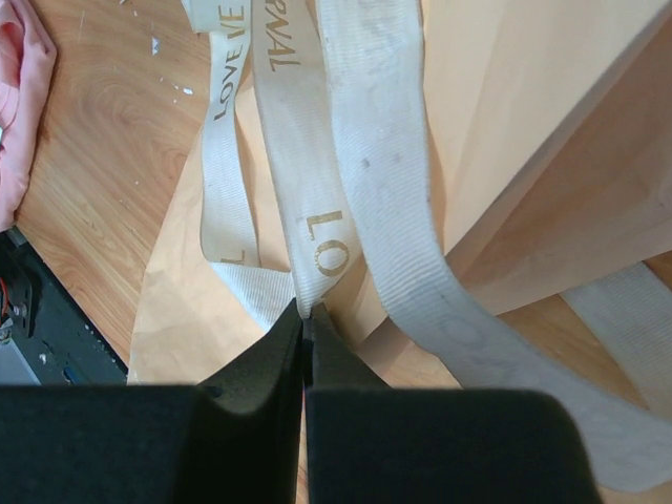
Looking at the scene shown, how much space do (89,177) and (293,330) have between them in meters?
0.292

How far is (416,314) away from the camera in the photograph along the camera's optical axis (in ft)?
0.354

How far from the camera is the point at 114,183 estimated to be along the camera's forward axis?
0.311 m

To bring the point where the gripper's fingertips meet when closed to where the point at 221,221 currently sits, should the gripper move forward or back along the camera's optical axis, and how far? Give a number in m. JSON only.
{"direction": "forward", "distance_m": 0.021}

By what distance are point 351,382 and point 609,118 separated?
0.095m

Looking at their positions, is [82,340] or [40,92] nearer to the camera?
[40,92]

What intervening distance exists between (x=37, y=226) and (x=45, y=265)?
37 millimetres

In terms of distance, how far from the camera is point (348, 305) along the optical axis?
12.8 cm

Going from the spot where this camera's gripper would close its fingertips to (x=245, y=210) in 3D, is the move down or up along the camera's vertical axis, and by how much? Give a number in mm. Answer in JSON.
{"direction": "up", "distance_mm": 34}

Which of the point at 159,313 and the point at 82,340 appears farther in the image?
the point at 82,340

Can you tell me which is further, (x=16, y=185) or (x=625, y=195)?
(x=16, y=185)

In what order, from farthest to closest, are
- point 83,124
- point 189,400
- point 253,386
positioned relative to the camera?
1. point 83,124
2. point 253,386
3. point 189,400

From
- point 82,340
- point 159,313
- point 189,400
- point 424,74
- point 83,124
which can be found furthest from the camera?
point 82,340

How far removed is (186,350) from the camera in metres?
0.209

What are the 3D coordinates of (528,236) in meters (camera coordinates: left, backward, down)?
(-0.058, -0.136, -0.005)

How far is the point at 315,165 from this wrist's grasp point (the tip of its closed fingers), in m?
0.049

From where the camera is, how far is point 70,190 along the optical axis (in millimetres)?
354

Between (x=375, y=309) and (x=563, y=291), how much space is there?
0.063 m

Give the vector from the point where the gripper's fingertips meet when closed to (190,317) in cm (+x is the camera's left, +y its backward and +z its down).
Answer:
(5.8, -5.7, 1.1)

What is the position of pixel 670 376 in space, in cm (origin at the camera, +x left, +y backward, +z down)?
(-9.7, -13.2, 3.6)

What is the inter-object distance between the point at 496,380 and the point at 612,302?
0.050 metres

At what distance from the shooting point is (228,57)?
179 millimetres

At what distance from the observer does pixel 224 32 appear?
18.0 cm

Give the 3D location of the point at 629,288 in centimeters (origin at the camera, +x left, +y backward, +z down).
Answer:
(-8.7, -13.5, 1.1)

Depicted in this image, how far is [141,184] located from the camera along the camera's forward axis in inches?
11.49

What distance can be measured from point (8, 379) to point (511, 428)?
0.625 metres

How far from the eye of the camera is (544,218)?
13.3cm
